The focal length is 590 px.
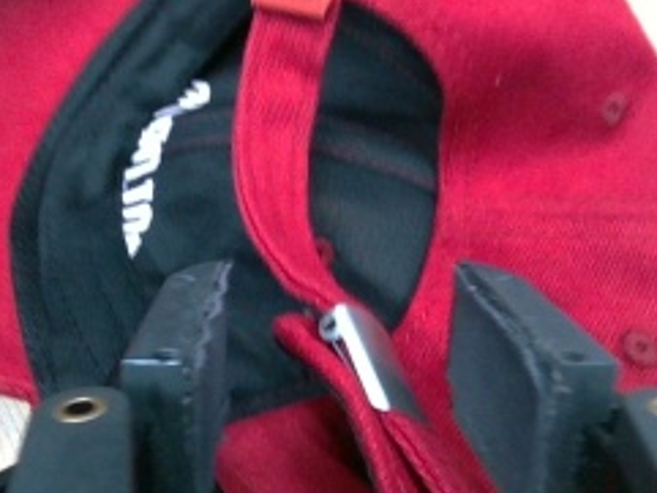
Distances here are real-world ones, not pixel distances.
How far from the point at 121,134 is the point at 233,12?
5.1 centimetres

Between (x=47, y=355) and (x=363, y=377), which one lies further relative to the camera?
(x=47, y=355)

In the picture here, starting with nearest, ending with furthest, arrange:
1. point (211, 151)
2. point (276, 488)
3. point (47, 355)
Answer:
point (276, 488)
point (47, 355)
point (211, 151)

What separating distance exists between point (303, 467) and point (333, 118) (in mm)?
98

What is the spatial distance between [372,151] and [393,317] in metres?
0.048

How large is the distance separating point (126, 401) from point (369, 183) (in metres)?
0.113

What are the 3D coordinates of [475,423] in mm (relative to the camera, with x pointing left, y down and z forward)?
(-23, 28, 93)

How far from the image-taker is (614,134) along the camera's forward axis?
0.165m

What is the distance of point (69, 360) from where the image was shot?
149 mm

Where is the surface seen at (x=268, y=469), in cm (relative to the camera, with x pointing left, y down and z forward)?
(1.2, 4.5, 11.6)

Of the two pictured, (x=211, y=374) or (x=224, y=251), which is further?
(x=224, y=251)

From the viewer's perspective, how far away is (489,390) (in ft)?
0.288

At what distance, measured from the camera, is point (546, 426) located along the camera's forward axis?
7.4 cm

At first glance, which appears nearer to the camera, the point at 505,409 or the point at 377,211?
the point at 505,409

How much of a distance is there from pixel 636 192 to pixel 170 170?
127 millimetres

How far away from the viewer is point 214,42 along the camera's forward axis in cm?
18.3

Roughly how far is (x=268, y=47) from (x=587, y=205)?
9.3 cm

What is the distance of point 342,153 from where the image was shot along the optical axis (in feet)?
0.556

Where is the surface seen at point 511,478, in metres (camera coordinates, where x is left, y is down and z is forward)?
(-0.025, 0.032, 0.081)

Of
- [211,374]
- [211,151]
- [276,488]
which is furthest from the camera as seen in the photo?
[211,151]

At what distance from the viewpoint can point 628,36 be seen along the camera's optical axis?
0.537 feet

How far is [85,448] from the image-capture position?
0.059 meters

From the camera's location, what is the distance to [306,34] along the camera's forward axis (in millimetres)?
163
